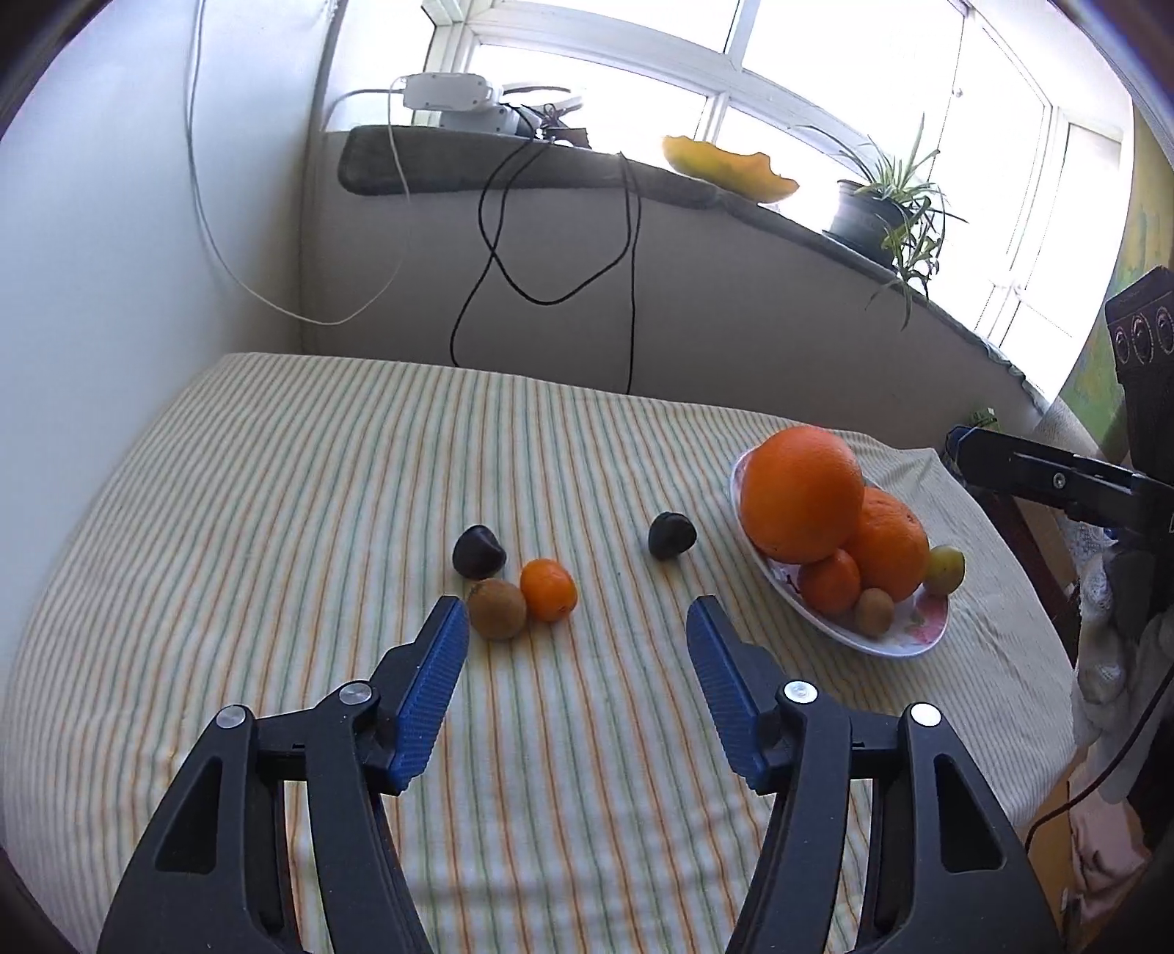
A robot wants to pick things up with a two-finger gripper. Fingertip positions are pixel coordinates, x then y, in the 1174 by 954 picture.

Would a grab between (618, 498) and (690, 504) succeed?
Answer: No

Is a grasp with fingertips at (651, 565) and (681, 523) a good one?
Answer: Yes

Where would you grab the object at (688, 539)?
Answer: [[642, 513], [696, 570]]

